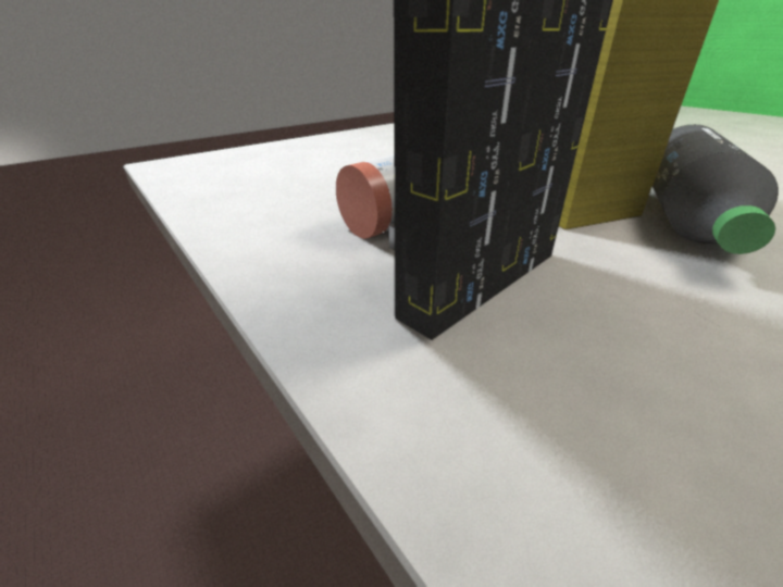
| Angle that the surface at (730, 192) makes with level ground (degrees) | 36 |
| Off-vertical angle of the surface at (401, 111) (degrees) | 0 |
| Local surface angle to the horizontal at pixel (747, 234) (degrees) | 90 |
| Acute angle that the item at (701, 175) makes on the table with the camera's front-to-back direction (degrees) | 21 |
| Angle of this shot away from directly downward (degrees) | 57 |
